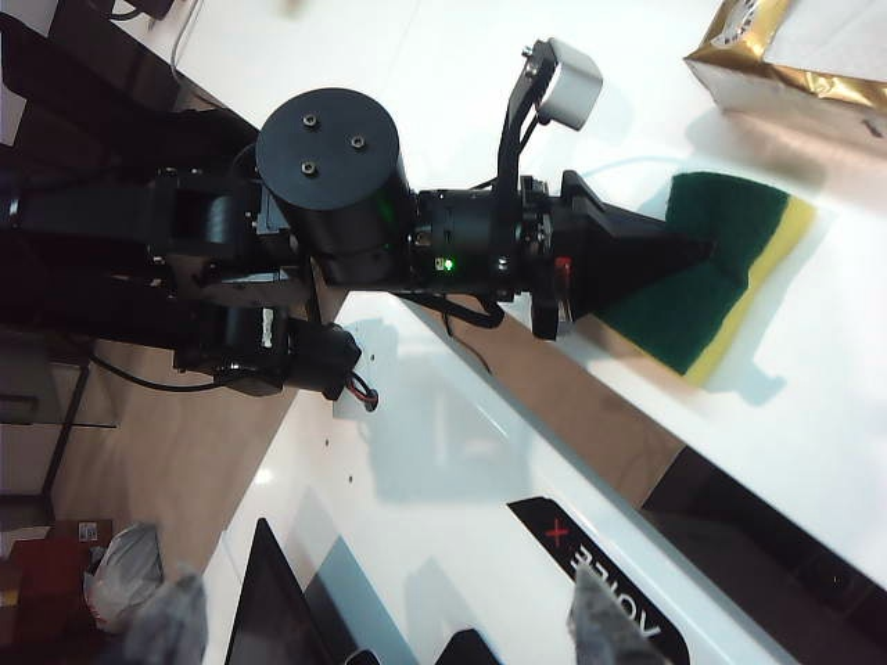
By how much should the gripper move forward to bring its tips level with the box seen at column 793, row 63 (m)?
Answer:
0.226 m.
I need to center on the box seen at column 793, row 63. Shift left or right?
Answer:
Right.
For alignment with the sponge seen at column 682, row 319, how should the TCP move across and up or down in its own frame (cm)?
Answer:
Right 12.0 cm, then down 7.9 cm.
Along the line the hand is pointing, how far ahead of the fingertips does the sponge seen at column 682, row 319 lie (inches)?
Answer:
8.4 in.
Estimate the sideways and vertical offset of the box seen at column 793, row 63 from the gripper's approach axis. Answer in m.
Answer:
Right 0.148 m, then up 0.039 m.
